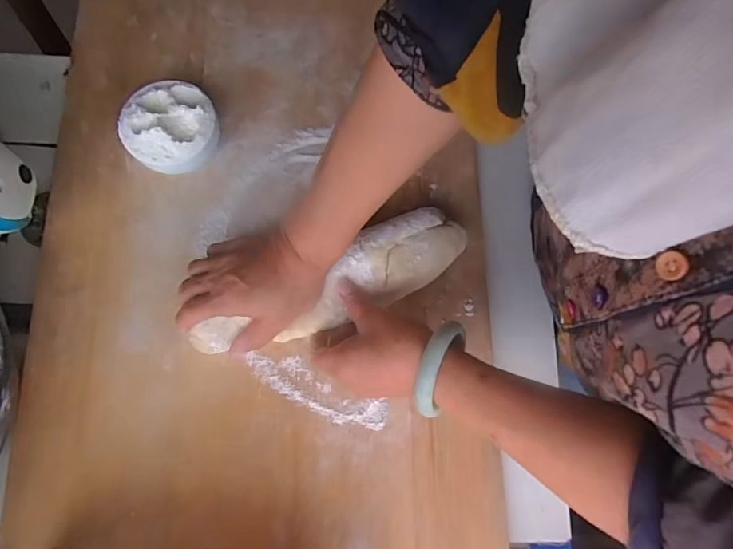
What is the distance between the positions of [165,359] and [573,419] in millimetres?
354

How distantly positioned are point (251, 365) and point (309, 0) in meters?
0.413

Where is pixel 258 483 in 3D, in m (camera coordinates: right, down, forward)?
(-0.100, 0.193, 0.420)

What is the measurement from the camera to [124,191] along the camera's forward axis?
0.473m

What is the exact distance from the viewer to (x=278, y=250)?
1.254 ft

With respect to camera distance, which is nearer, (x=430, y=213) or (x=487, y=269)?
(x=430, y=213)

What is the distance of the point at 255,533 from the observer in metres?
0.407

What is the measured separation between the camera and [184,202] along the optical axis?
47.0 cm

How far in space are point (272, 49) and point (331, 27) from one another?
72mm

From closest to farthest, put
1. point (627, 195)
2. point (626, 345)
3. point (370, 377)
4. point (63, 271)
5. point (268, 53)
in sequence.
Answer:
point (627, 195) < point (626, 345) < point (370, 377) < point (63, 271) < point (268, 53)

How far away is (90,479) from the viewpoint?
1.365 ft

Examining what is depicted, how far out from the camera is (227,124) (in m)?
0.484

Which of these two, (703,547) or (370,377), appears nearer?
(703,547)

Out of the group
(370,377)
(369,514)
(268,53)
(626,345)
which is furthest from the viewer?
(268,53)

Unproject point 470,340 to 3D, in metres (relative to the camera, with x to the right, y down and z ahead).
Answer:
(0.104, 0.066, 0.453)

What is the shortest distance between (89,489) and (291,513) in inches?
7.26

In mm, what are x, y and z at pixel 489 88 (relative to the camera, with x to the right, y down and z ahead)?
(64, -97, 237)

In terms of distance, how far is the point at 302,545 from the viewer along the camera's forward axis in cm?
40.6

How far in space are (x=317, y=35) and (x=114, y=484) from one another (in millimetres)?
503

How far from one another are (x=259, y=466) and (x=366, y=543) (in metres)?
0.119

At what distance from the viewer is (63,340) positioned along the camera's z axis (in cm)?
44.0

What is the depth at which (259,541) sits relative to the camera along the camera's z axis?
405 millimetres

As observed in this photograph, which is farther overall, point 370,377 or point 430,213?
point 430,213
